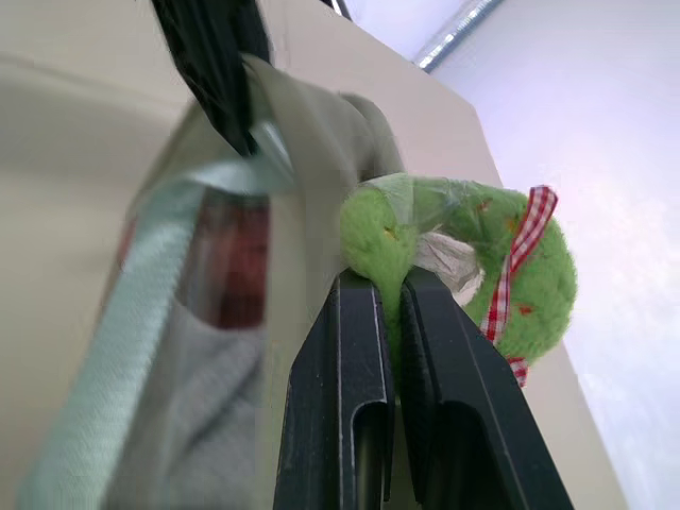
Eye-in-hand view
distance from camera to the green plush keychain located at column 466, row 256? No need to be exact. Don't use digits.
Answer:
Eleven centimetres
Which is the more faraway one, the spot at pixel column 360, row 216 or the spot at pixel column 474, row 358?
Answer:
The spot at pixel column 360, row 216
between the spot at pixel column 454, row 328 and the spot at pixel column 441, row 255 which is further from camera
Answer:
The spot at pixel column 441, row 255
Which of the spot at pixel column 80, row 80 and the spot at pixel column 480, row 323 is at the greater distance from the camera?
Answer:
The spot at pixel column 80, row 80
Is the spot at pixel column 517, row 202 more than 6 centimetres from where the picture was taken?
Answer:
Yes
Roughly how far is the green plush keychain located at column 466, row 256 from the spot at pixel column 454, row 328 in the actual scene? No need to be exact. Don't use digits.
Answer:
Five centimetres
